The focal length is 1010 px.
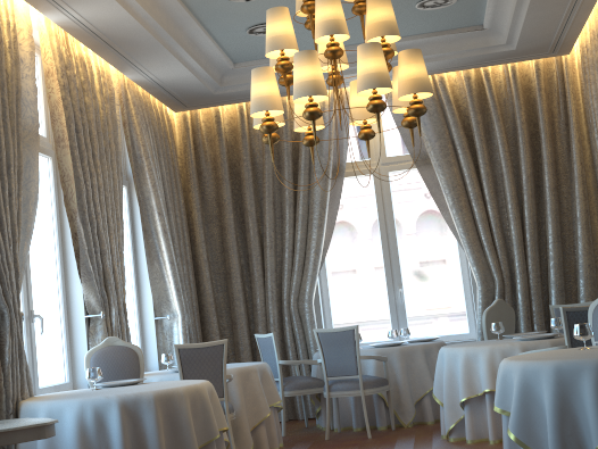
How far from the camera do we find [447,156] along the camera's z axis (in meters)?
12.5

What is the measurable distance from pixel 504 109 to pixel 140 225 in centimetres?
472

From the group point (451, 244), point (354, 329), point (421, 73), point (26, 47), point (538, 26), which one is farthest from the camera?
point (451, 244)

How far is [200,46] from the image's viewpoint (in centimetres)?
1087

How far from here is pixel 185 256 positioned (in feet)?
40.7

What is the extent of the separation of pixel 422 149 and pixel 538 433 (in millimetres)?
6957

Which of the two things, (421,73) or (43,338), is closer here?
(421,73)

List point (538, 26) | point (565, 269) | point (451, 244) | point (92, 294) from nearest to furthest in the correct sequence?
point (92, 294) < point (538, 26) < point (565, 269) < point (451, 244)

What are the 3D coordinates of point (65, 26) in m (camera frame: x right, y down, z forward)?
(-2.12, -1.80, 8.98)

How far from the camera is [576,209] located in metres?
12.3

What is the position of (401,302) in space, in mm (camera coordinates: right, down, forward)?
(1277, 979, 12877)

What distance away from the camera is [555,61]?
12.6 m

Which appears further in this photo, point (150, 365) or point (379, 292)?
point (379, 292)

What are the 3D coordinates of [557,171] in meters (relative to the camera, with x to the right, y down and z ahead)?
(3.12, -0.66, 12.60)

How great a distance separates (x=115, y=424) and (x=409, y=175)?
13.5 metres

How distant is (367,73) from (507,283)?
572 cm

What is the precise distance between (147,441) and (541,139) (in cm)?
735

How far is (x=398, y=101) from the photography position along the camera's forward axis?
8.03 m

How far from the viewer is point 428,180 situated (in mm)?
12733

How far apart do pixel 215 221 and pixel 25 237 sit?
5384 mm

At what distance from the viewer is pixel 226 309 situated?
13.0 meters

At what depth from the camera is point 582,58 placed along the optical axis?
39.4 ft

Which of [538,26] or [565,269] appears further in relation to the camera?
[565,269]
